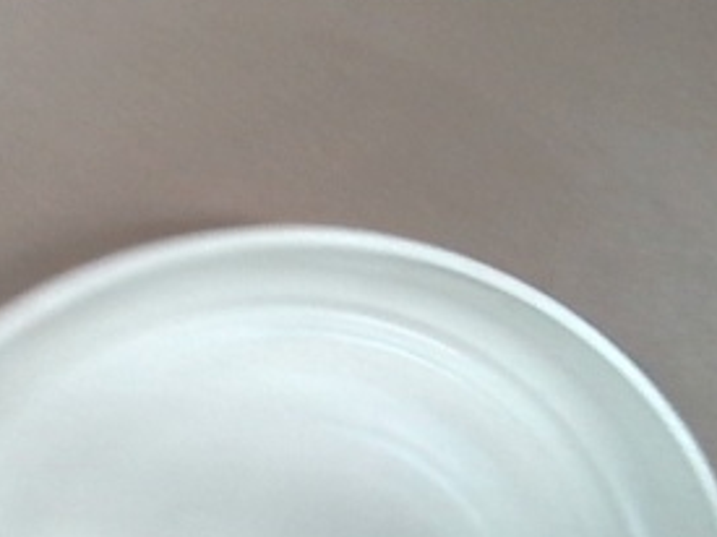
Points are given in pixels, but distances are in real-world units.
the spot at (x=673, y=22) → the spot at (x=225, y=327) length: 117 millimetres.
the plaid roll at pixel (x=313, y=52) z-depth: Not in this picture.
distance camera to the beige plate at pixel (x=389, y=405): 215 millimetres.
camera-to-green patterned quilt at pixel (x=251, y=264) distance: Not in the image.
